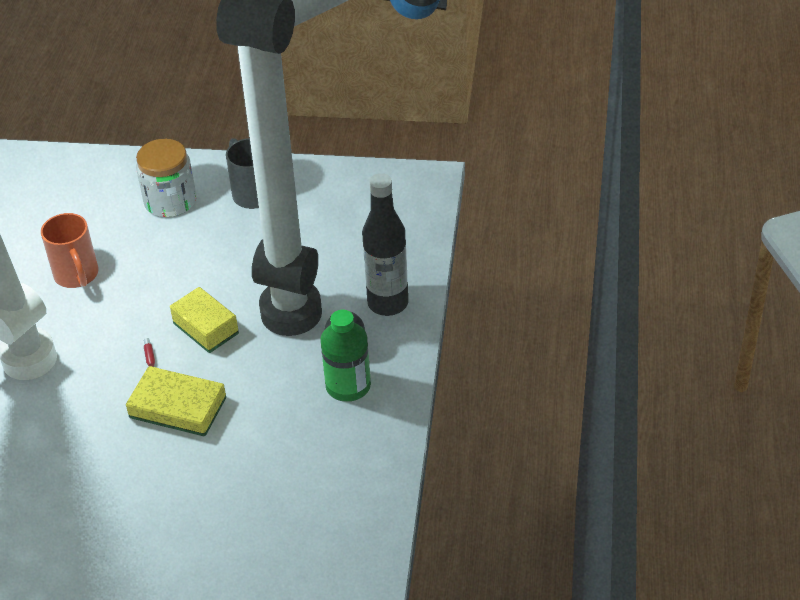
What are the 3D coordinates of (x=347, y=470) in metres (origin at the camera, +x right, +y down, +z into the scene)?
(-0.069, 0.223, 1.932)

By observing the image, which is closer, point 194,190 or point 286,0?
point 286,0

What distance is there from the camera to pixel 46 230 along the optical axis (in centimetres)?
216.2

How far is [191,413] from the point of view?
197.2 centimetres

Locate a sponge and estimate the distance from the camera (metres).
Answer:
[176,401], 1.988 metres

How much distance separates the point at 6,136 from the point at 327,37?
2.902ft

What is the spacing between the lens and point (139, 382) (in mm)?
2014

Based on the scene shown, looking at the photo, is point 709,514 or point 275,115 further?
point 709,514

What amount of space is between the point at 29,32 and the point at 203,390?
2.427 metres

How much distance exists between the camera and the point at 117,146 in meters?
2.412

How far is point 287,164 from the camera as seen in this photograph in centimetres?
191.1

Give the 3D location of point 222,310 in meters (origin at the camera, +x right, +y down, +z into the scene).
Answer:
(-0.251, 0.015, 2.090)

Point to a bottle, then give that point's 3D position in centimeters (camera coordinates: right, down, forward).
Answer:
(345, 358), at (-7.2, 7.7, 195.1)

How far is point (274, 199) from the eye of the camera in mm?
1940

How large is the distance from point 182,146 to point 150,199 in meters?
0.095

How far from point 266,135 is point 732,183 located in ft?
6.492

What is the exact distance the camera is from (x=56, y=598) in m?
1.811

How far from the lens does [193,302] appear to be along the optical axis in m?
2.104

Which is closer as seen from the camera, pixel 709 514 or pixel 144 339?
pixel 144 339
